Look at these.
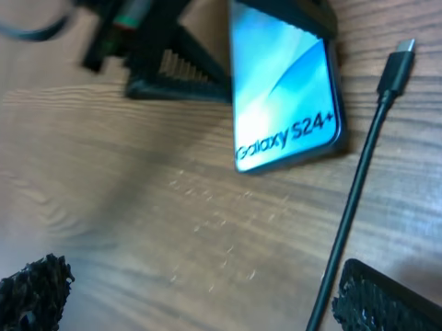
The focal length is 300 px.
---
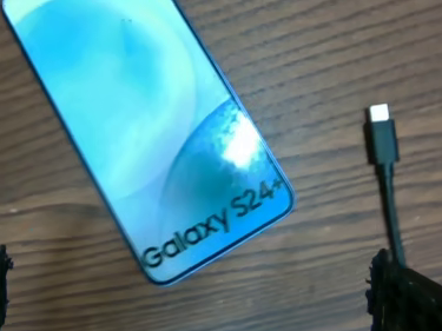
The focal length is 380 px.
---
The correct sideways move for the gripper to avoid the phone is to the right.
